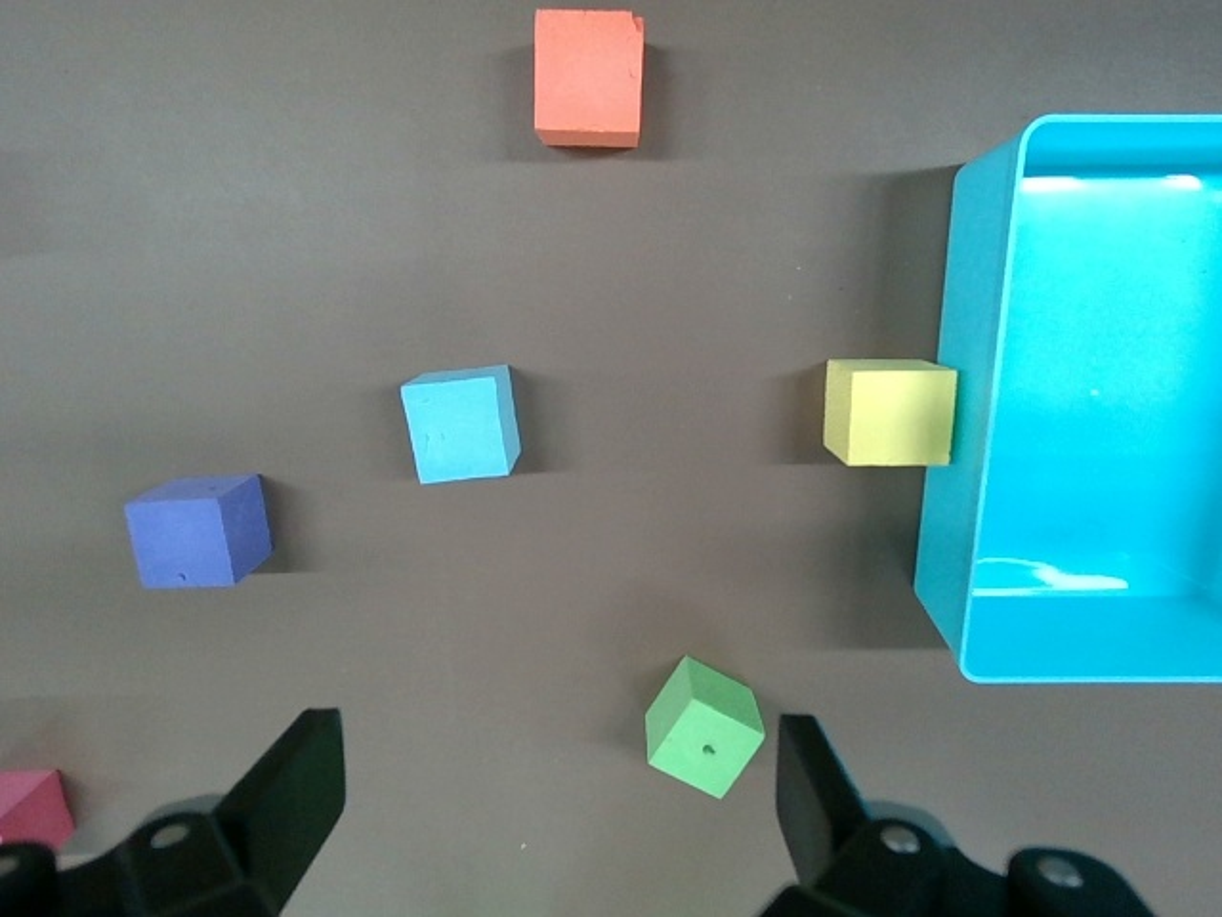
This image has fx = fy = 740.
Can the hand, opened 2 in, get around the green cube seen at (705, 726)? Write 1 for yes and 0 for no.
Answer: 0
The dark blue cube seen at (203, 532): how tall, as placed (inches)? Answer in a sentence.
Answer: Its top is 2.4 in up.
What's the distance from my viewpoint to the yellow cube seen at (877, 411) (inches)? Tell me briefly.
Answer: 17.8 in, roughly.
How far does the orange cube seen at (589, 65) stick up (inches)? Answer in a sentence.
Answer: I'd say 2.4 in.
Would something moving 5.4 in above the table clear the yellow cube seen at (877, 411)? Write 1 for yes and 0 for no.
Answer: 1
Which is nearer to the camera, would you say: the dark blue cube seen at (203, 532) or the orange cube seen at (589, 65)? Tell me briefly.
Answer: Closer: the orange cube
